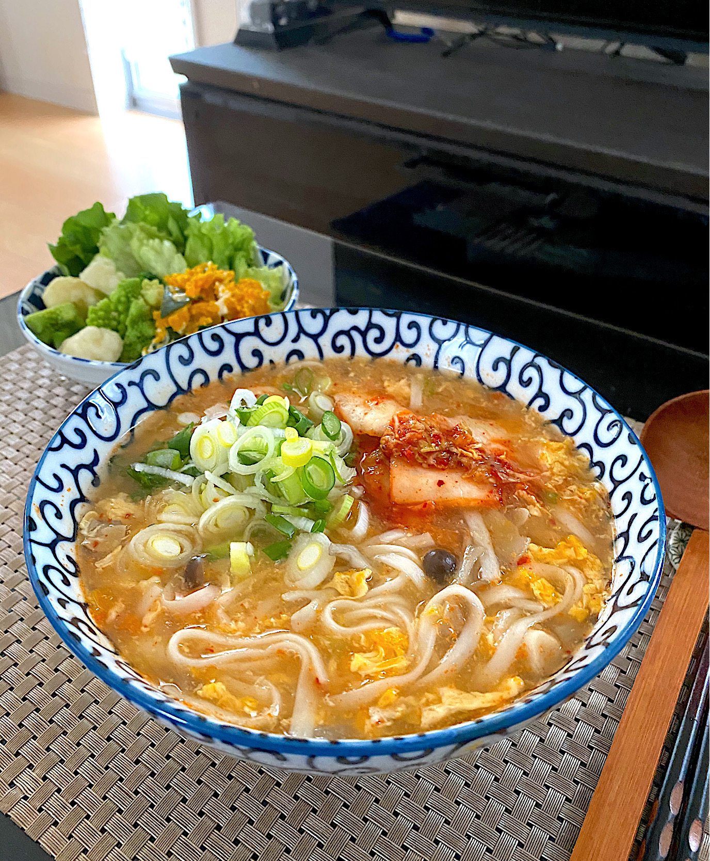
Less than 900 mm from the camera: is that where the small white bowl @ (95, 367) is? True or false? Answer: True
Less than 200 mm from the camera: is that where the bowl of side vegetables @ (146, 283) is? True or false? Answer: False
Less than 590 mm from the camera: is that where the point at (429, 400) is? True or false? Answer: True
Less than 800 mm from the camera: is that where the point at (504, 362) is? True or false? Answer: True
Less than 850 mm from the camera: is that where the point at (592, 439) is? True or false? Answer: True
Less than 300 mm from the camera: is that where the point at (611, 189) is? True or false? Answer: False
